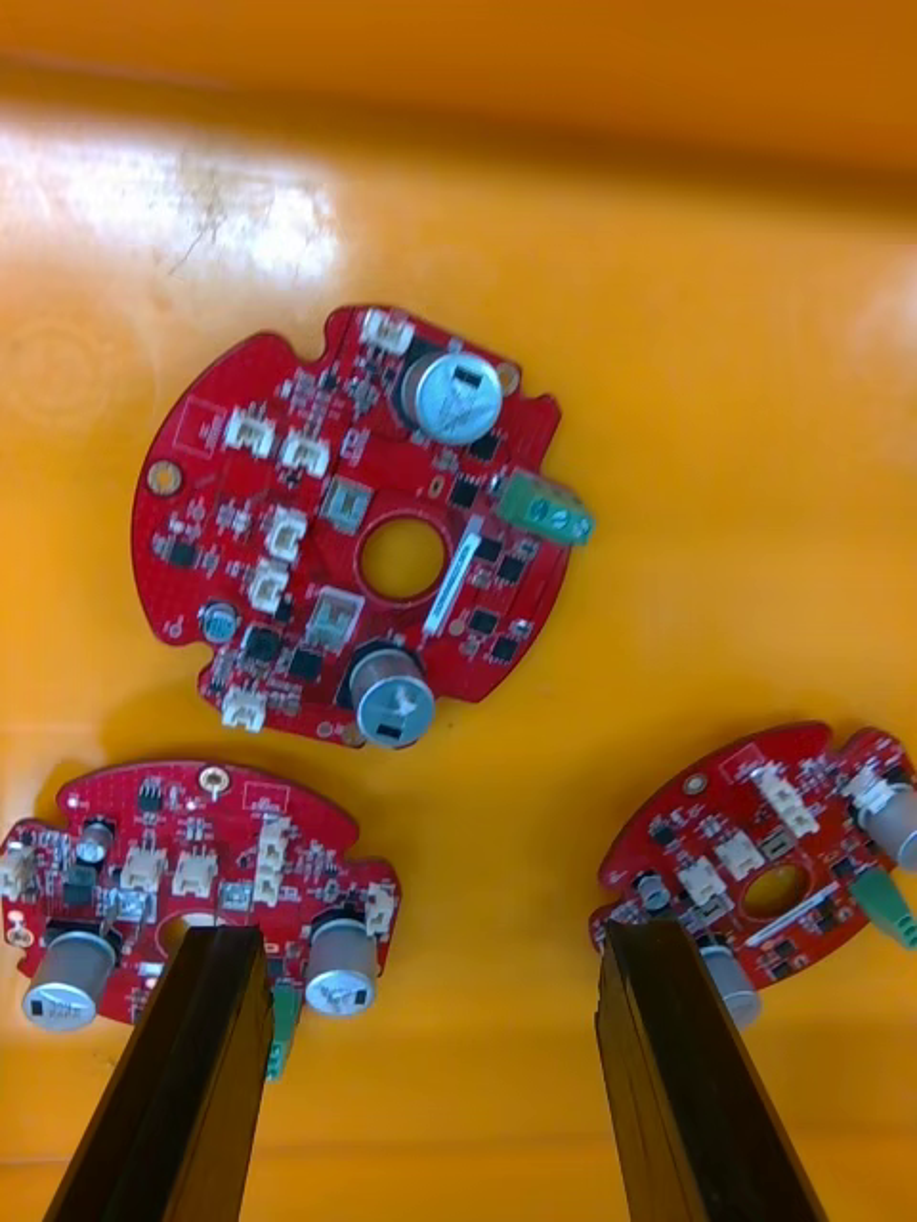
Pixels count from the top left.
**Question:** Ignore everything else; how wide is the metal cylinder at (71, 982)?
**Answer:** 1.5 cm

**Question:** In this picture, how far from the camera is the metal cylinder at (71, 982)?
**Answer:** 16.4 cm

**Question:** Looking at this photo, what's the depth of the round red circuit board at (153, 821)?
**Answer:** 16.5 cm

